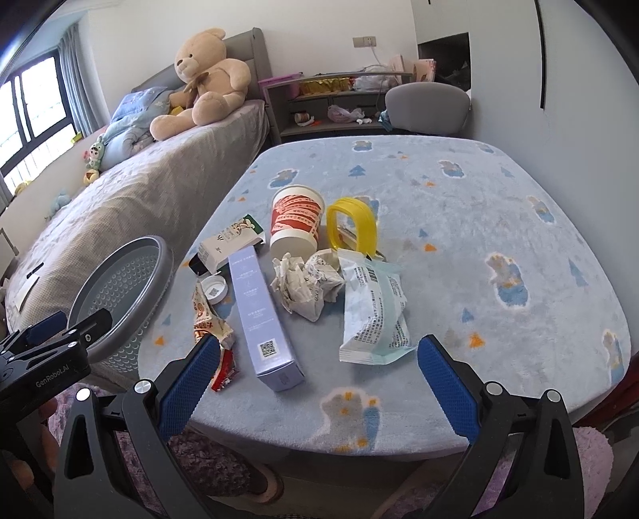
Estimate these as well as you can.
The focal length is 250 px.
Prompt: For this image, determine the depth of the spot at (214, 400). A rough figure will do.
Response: 19 centimeters.

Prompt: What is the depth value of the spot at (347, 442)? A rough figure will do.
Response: 16 centimeters.

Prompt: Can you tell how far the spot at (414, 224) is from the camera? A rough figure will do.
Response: 32 centimeters.

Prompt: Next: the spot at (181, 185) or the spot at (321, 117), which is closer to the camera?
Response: The spot at (181, 185).

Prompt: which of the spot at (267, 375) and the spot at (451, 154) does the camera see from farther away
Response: The spot at (451, 154).

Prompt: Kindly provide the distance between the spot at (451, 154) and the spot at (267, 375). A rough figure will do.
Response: 58 centimeters.

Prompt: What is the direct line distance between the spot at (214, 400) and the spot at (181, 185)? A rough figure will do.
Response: 86 centimeters.

